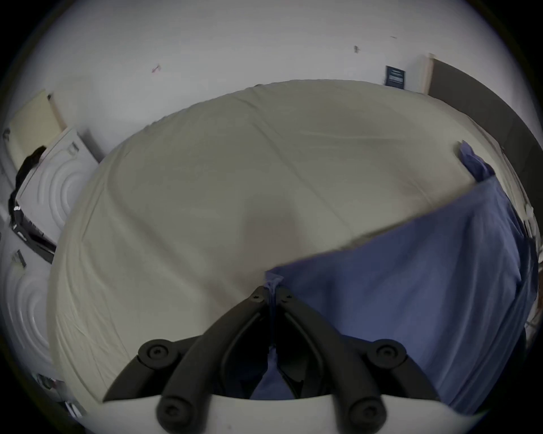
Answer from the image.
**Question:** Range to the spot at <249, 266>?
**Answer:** approximately 12.5cm

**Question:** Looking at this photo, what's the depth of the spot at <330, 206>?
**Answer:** approximately 14.4cm

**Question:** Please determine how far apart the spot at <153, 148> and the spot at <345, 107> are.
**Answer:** approximately 46.3cm

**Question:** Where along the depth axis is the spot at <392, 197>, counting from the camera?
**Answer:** approximately 13.9cm

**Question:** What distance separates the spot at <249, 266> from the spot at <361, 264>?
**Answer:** approximately 8.8cm

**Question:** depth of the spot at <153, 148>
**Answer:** approximately 30.6cm

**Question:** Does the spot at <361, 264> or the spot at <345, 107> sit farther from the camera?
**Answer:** the spot at <345, 107>

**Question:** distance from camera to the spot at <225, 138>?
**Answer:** approximately 24.8cm

